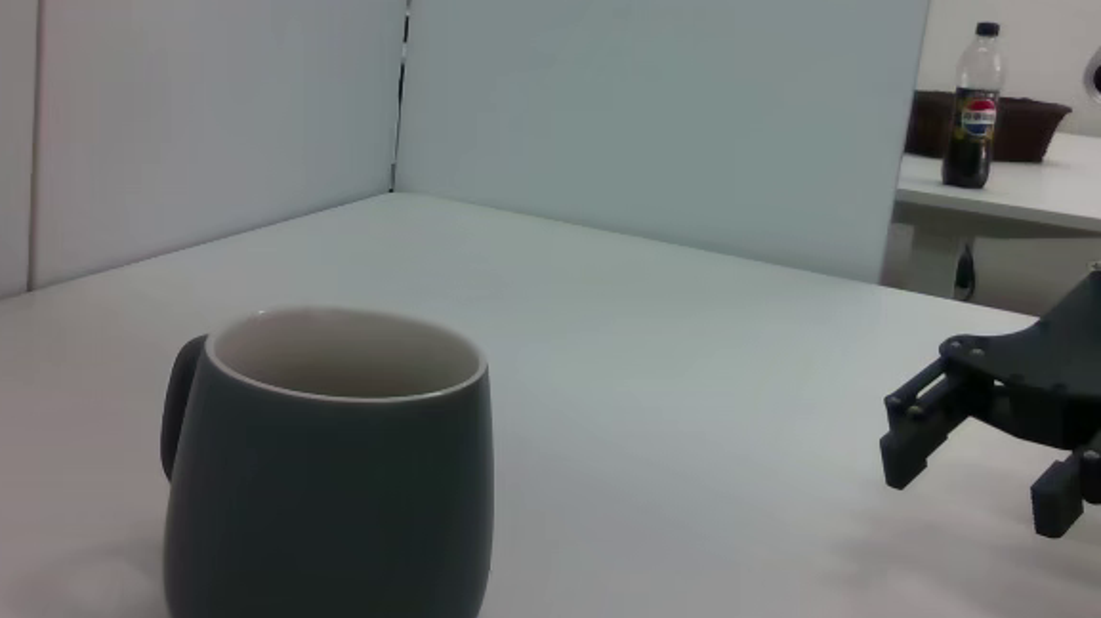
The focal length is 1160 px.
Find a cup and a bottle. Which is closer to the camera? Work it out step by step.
Cup: pixel (327, 435), depth ≈ 28.9 cm
Bottle: pixel (979, 69), depth ≈ 165.4 cm
Comparison: 28.9 < 165.4
Closer to the camera: cup
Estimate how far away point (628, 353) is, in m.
0.626
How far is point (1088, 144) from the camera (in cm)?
218.4
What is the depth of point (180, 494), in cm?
31.2
